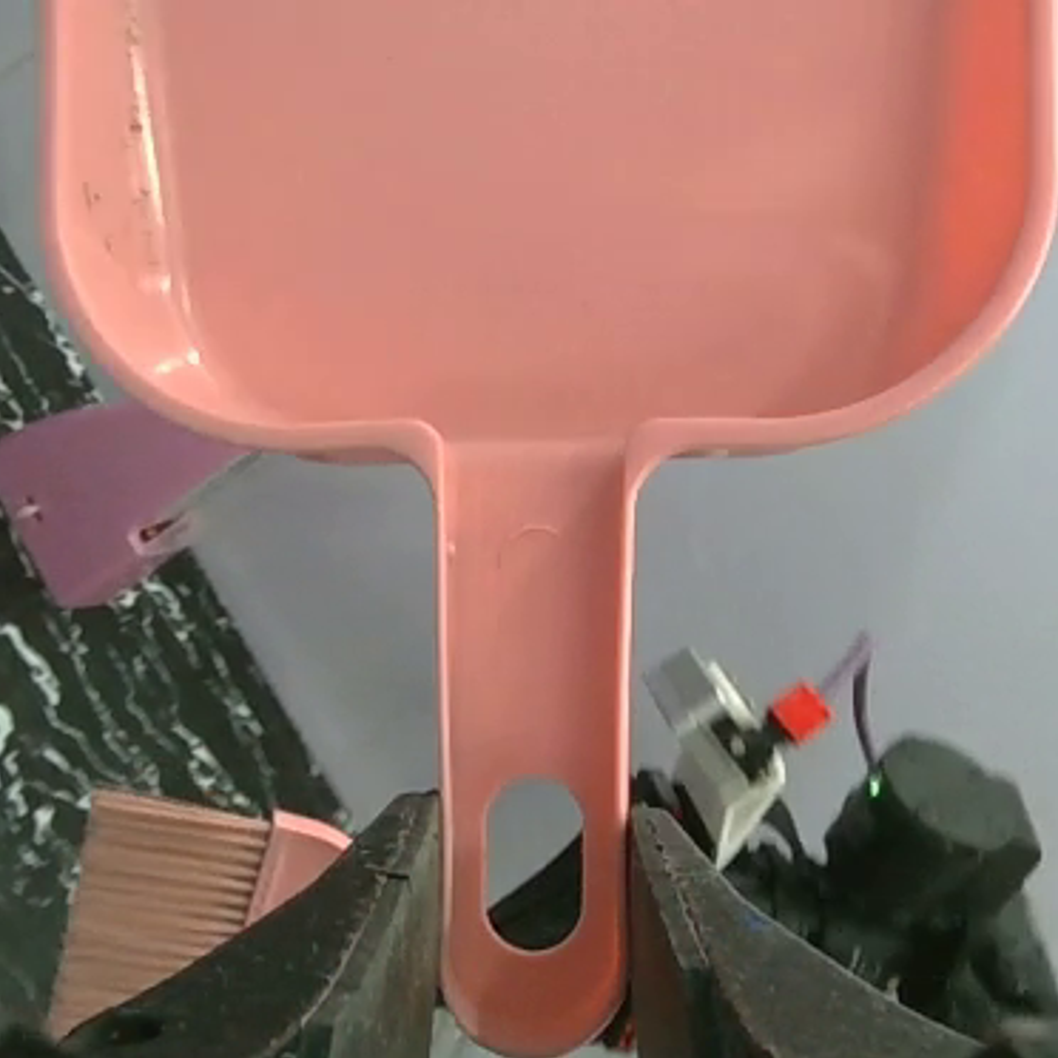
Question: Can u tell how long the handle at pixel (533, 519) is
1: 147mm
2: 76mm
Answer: 2

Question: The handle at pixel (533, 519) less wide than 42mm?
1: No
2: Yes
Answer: 2

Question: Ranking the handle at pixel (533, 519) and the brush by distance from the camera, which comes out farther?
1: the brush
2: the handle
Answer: 1

